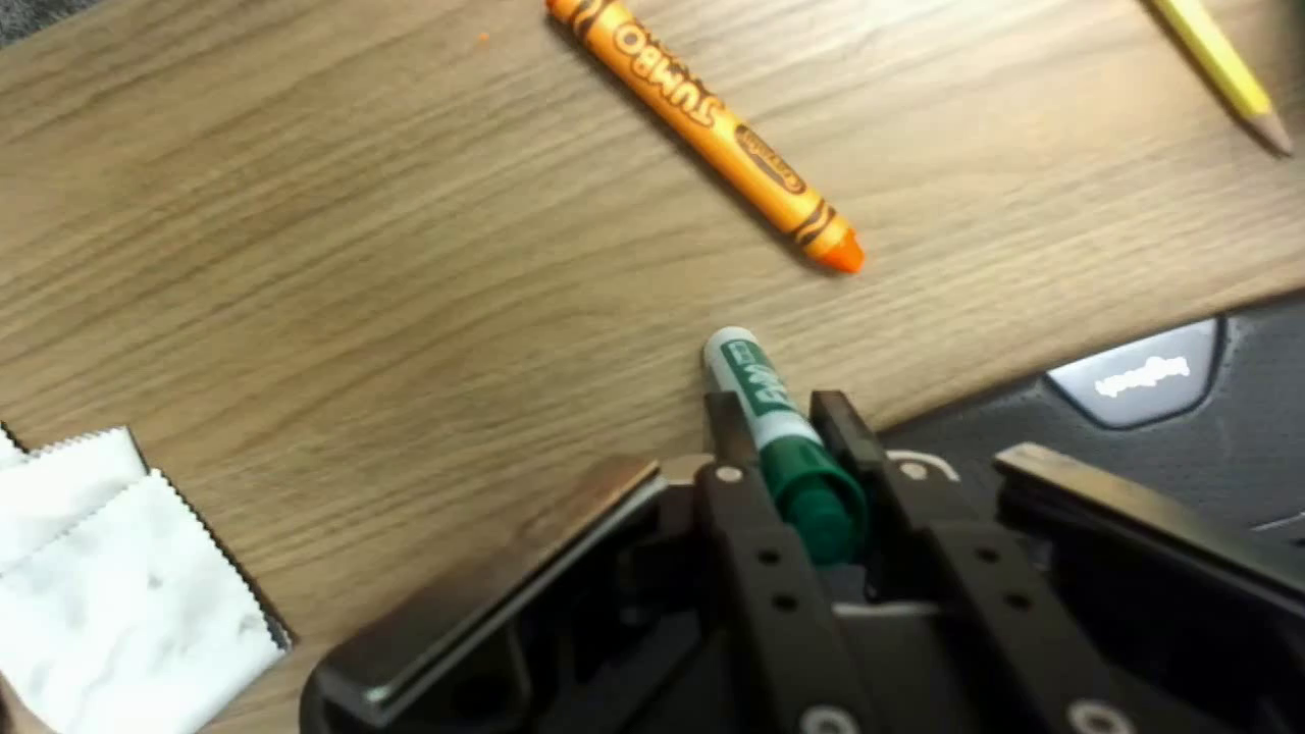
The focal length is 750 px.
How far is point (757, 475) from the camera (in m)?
0.128
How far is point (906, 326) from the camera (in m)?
0.239
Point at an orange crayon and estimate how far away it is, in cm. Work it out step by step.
Location: (749, 166)
Endpoints: (692, 145), (727, 108)
Size in the image = sqrt((727 - 692)^2 + (145 - 108)^2) = 51 px
Real size ≈ 1.4 cm
Distance = focal length * real size / size in the image = 750 * 1.4 / 51 = 20.6 cm
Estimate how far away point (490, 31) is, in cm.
22.1
